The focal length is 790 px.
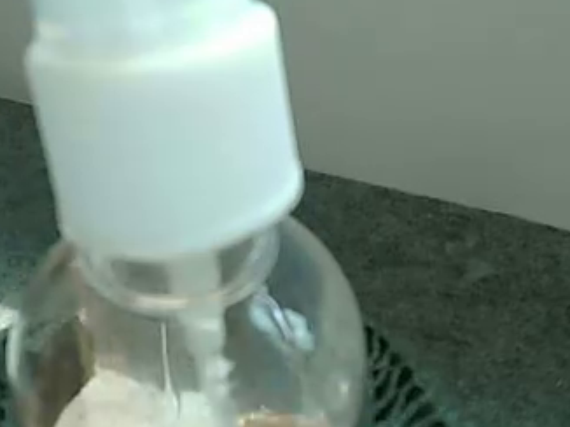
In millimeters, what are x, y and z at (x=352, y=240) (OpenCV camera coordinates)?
(26, 11, 313)

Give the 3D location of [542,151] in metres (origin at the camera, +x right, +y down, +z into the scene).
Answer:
(0.095, -0.023, 0.300)

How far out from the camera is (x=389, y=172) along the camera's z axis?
0.33 meters

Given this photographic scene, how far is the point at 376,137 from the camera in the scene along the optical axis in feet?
1.05

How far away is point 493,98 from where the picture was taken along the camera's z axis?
0.959 ft

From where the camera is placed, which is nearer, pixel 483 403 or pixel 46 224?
pixel 483 403

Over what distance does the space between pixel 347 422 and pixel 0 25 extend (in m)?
0.31

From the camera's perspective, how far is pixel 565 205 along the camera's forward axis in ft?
1.02

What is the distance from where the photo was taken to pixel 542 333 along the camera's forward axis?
11.13 inches

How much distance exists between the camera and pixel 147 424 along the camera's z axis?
0.307 feet

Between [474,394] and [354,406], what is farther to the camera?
[474,394]

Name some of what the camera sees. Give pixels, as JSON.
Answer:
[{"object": "bottle", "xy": [163, 221]}]

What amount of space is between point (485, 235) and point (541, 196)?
0.084ft

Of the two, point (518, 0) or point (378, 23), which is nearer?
point (518, 0)

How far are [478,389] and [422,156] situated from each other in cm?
9.7

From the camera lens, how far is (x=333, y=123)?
32.4 centimetres

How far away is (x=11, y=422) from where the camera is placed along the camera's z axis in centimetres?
9.8
